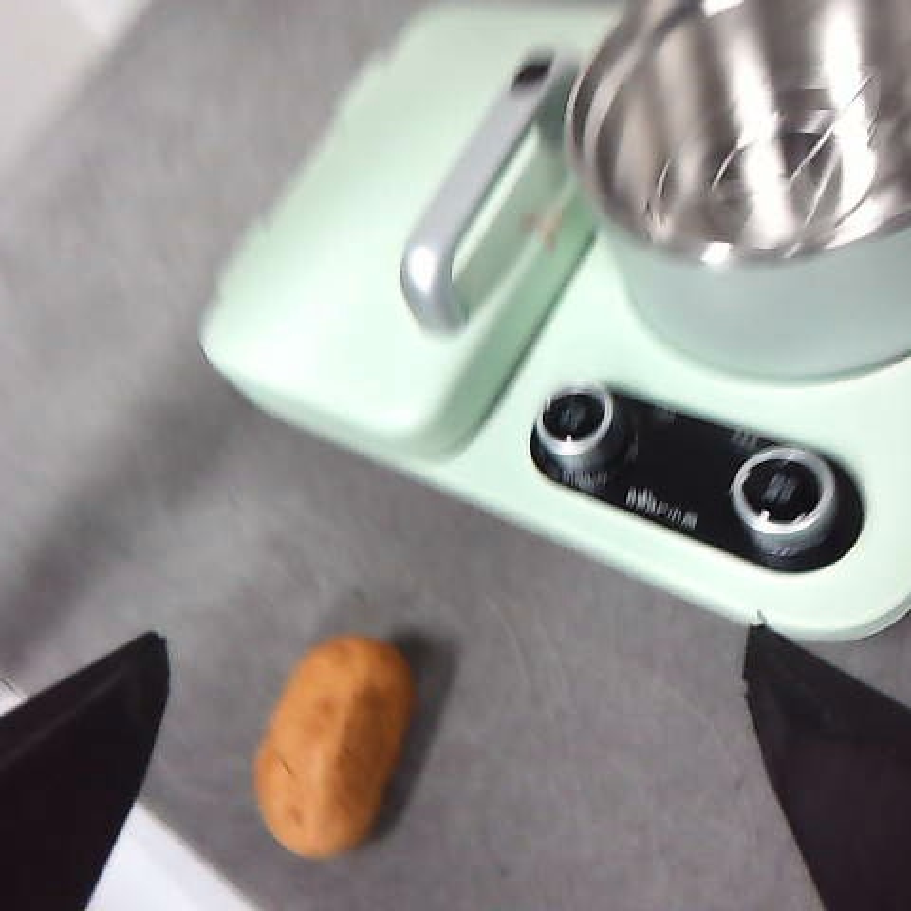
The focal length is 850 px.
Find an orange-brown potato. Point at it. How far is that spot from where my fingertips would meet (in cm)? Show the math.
Where the fingertips would meet: at (462, 658), depth ≈ 12.3 cm
Orange-brown potato: at (336, 729), depth ≈ 35.7 cm
Ahead = object depth − fingertip depth = 35.7 − 12.3 = 23.4 cm
Right of the fingertips ≈ -5.1 cm
Down from the fingertips ≈ 8.6 cm
Distance = √(ahead² + right² + down²) = √(23.4² + (-5.1)² + 8.6²) = 25.4 cm
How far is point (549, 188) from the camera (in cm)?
38.4
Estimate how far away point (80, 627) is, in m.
0.504
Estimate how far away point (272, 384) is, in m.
0.414
